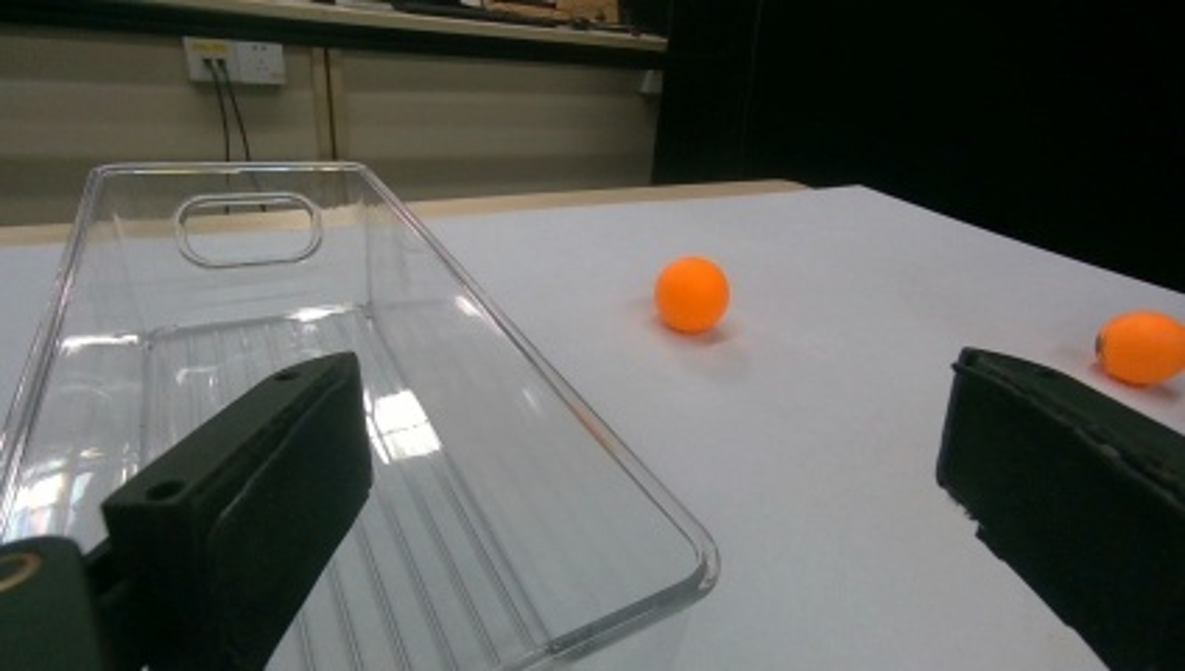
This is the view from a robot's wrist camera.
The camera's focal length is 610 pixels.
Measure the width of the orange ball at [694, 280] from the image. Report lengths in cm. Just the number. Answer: 3.8
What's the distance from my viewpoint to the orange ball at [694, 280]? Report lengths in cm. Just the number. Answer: 31.4
